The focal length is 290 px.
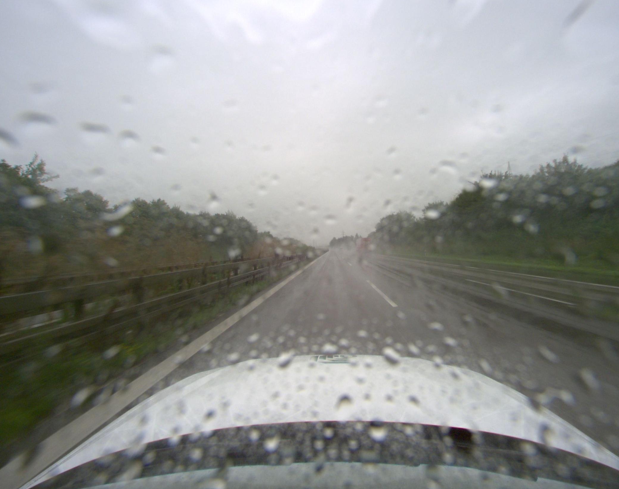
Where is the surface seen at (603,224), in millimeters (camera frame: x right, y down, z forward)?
(20390, -1385, 18591)

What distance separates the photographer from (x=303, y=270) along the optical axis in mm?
19916

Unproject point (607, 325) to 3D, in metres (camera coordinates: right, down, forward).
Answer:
(5.38, 1.44, 4.84)

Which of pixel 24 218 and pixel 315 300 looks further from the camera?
pixel 24 218

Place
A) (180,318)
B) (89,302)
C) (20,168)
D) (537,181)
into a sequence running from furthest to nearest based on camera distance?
(20,168) > (537,181) > (180,318) > (89,302)

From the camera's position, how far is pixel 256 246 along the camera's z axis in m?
19.2

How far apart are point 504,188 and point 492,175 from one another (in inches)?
226

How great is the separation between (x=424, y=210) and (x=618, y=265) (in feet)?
146

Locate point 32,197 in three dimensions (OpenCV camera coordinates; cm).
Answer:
(-2622, -439, 2957)

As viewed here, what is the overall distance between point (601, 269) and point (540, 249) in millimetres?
8583

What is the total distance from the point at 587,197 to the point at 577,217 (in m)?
1.91

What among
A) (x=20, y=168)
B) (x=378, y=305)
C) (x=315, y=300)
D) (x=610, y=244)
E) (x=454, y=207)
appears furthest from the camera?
(x=454, y=207)

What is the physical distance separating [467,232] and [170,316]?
42405mm

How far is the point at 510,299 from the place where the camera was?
24.5ft

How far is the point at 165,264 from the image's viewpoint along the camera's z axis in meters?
8.83

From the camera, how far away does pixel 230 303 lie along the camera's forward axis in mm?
7859

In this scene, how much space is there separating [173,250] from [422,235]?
60021mm

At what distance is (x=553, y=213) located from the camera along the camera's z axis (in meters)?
24.4

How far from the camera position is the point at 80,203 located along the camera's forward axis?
127 feet

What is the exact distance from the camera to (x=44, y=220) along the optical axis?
3017 centimetres

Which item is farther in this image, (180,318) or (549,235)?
(549,235)

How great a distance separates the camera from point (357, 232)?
69646 millimetres

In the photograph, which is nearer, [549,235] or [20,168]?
[549,235]
